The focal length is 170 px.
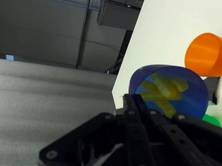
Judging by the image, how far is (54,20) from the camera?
2.800 m

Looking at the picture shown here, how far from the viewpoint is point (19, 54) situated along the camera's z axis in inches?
114.07

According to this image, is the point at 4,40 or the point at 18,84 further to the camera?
the point at 4,40

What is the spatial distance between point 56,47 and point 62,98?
1754 millimetres

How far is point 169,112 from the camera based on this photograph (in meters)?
0.186

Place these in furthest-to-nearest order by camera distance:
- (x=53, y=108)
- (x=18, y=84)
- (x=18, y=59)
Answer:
(x=18, y=59), (x=18, y=84), (x=53, y=108)

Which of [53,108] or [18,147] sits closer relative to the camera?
[18,147]

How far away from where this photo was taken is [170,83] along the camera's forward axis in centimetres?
19.5

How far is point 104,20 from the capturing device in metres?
2.625

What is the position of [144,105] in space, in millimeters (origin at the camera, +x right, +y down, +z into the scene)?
(28, 19, 145)

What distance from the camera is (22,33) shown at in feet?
9.042

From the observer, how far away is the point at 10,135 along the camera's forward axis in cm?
110.8

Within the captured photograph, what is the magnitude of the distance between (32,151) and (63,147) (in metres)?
1.166

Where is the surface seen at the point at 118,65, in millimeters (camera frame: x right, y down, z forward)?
(144, -351, 3471)

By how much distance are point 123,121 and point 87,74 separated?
6.064 feet

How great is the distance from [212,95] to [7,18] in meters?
3.095

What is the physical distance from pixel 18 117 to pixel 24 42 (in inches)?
79.14

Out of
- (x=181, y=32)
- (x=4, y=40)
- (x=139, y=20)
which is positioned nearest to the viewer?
(x=181, y=32)

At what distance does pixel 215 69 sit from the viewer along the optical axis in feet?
0.963

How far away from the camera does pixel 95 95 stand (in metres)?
1.692

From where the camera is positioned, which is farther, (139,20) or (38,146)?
(38,146)

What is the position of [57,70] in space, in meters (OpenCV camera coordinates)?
(-0.586, -0.138, 1.820)

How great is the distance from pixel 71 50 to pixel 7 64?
1540mm
